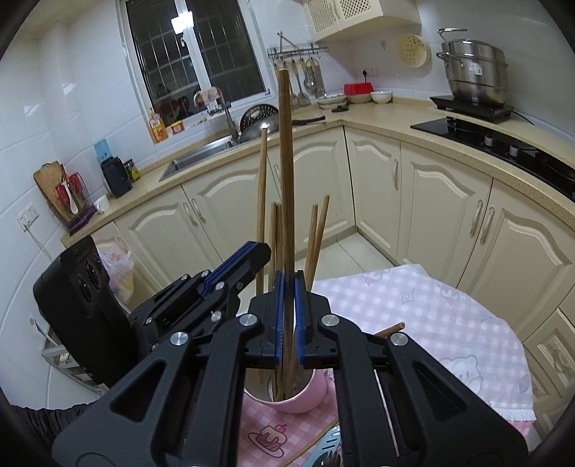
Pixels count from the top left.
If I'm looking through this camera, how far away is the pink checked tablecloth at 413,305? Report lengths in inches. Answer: 11.3
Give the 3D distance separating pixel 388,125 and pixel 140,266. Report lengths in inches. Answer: 56.4
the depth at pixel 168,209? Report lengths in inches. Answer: 37.7
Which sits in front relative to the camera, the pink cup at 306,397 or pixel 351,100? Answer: pink cup at 306,397
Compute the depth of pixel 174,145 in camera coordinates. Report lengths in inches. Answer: 52.2
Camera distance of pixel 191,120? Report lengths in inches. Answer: 52.2
